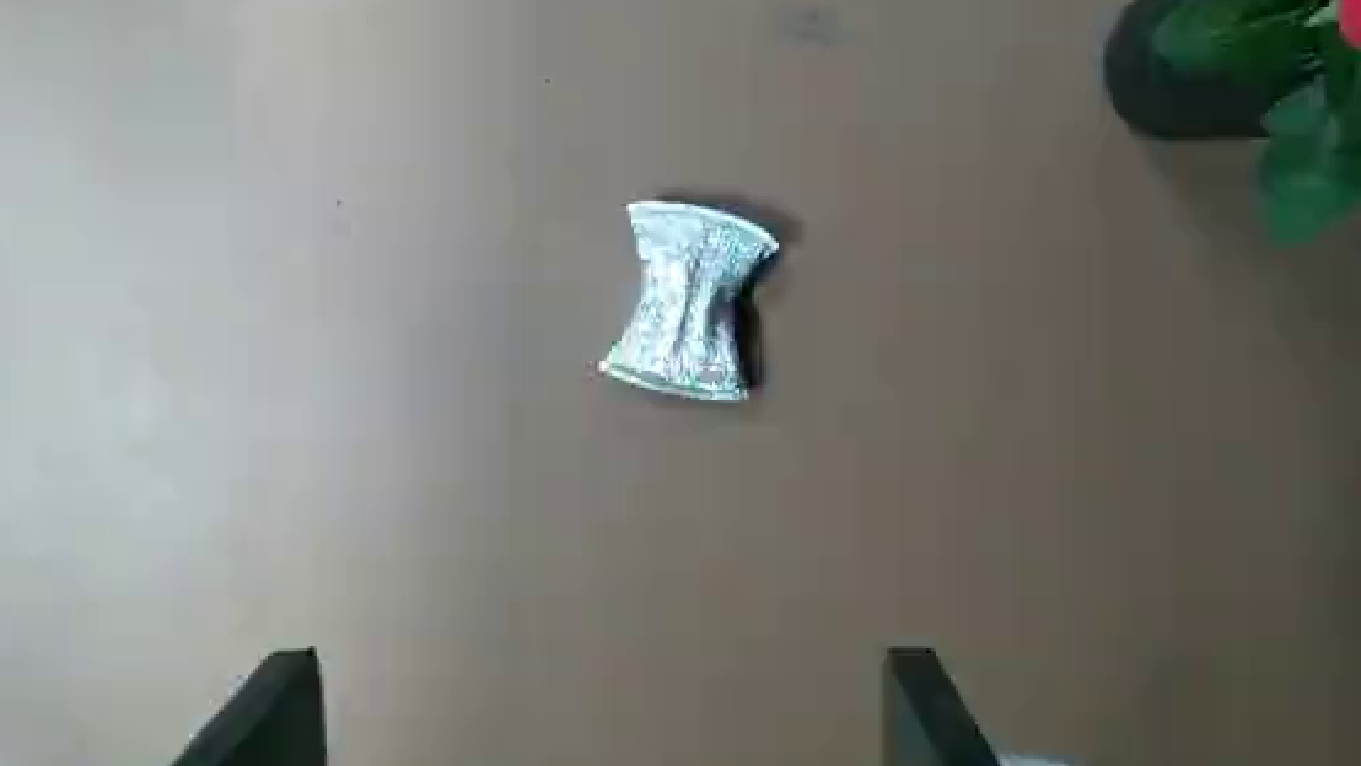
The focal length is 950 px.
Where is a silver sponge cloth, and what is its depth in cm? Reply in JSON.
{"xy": [686, 298], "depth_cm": 59.2}
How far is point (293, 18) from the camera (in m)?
0.594
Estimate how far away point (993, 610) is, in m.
0.636
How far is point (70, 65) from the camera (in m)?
0.604
